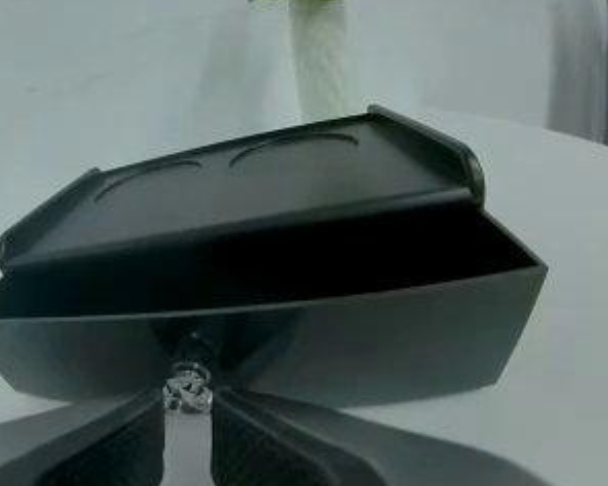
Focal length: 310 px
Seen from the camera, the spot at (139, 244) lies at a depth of 11.8 centimetres.
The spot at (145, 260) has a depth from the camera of 12.1 centimetres.
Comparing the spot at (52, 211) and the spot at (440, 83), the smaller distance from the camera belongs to the spot at (52, 211).
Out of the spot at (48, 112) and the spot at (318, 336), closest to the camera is the spot at (318, 336).
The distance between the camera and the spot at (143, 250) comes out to 11.9 centimetres.
